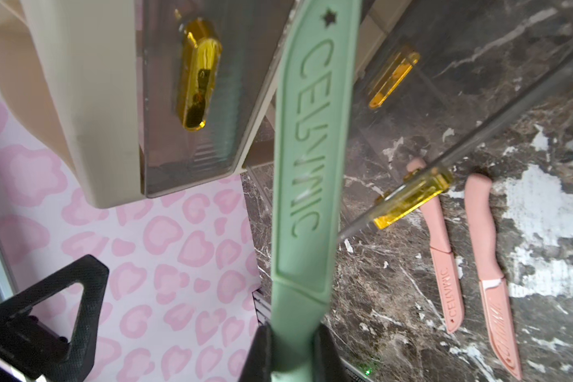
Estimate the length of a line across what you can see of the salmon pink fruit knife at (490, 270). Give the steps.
Real size ≈ 16.4 cm
Edges: (475, 174), (505, 366)
Apparent size = √((505 − 475)² + (366 − 174)²) = 194 px
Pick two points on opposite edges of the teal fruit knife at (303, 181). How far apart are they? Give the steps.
Real size ≈ 1.7 cm
Edges: (274, 179), (343, 186)
Apparent size = √((343 − 274)² + (186 − 179)²) = 69 px
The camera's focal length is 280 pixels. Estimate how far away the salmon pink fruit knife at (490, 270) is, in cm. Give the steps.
Depth = focal length × real size / apparent size = 280 × 16.4 / 194 = 23.7 cm
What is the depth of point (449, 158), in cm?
24.4
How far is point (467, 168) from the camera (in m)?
0.235
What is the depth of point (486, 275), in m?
0.236
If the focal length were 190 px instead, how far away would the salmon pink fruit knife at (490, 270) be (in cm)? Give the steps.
Depth = focal length × real size / apparent size = 190 × 16.4 / 194 = 16.1 cm
